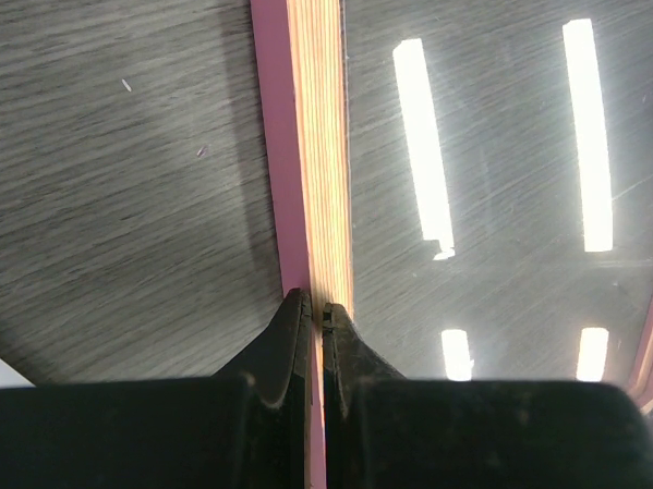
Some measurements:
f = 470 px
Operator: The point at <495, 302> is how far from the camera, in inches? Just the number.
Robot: 9.5
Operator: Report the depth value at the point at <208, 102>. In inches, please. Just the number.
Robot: 5.1
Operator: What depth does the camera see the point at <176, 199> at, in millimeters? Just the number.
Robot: 133
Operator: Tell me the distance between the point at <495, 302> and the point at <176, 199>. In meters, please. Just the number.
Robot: 0.173
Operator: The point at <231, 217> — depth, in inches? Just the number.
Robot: 5.7
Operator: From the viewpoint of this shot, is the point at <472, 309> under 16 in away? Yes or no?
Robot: Yes
